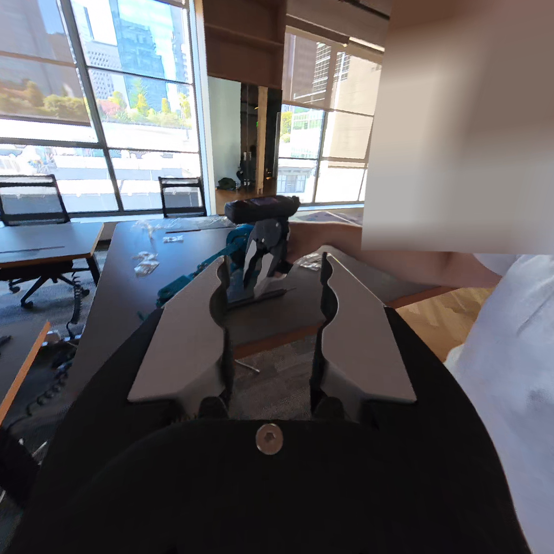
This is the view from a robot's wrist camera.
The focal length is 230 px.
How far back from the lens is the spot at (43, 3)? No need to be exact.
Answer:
Estimated at 2.3 m.
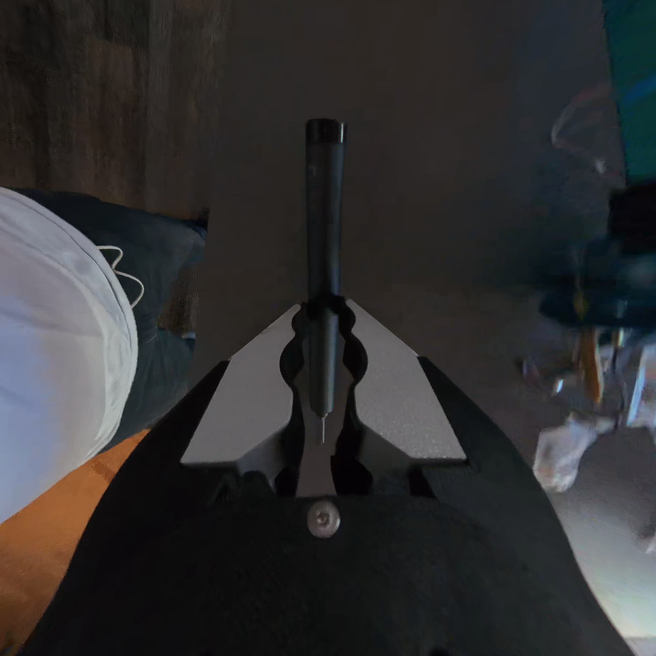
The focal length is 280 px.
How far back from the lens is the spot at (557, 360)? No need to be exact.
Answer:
Estimated at 0.2 m.
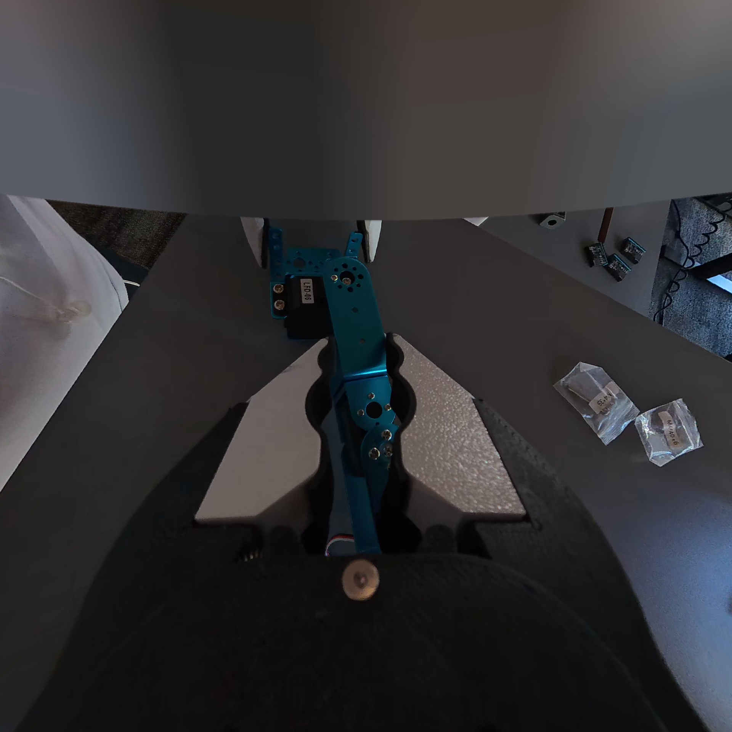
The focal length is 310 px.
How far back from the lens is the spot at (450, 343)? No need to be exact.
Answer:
Estimated at 0.2 m.
